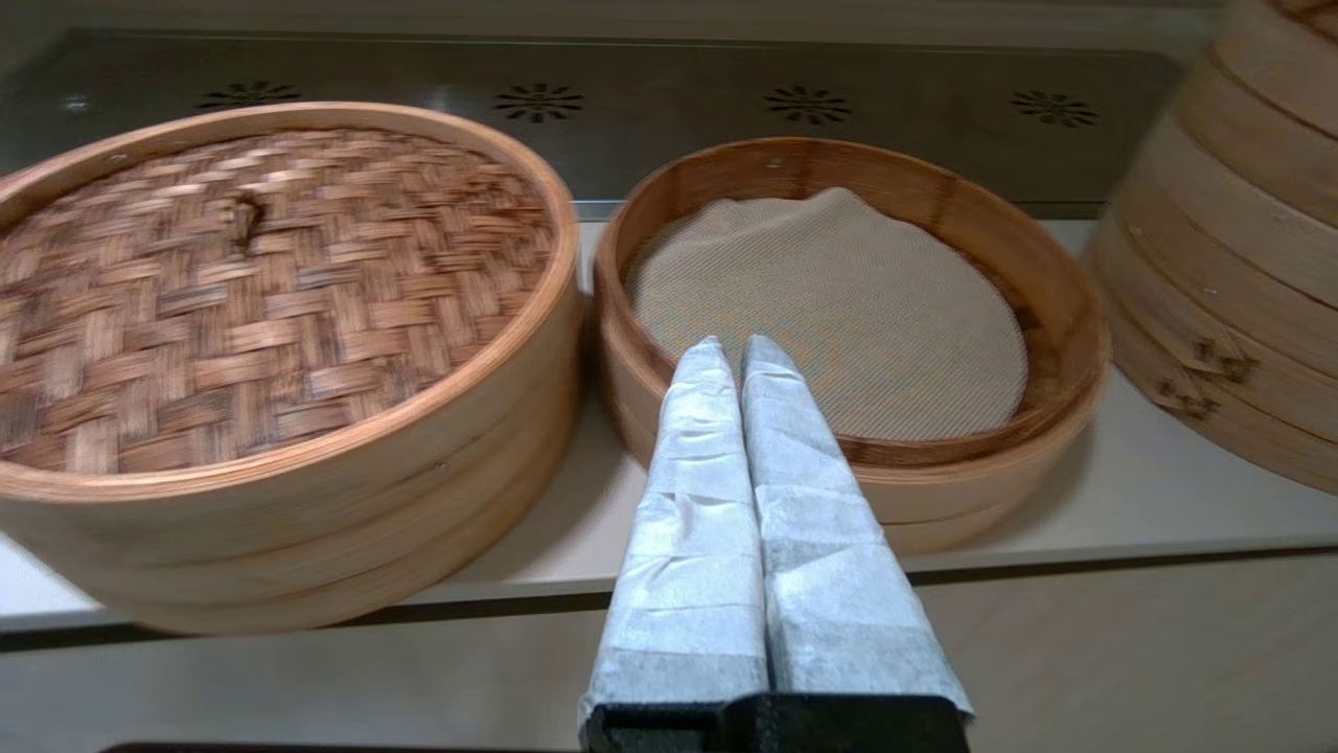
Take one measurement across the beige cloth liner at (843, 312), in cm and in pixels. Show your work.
Physical span ≈ 22.8 cm
Endpoints: (667, 229), (1021, 396)
Span in pixels = sqrt((1021 - 667)^2 + (396 - 229)^2) = 391 px
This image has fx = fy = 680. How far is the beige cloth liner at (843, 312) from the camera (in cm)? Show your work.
Distance from the camera = focal length * physical span / span in pixels = 680 * 22.8 / 391 = 39.7 cm
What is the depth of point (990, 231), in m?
0.416
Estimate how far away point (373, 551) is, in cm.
26.1
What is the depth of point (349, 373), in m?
0.249
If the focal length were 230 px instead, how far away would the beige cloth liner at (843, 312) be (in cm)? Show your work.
Distance from the camera = focal length * physical span / span in pixels = 230 * 22.8 / 391 = 13.4 cm
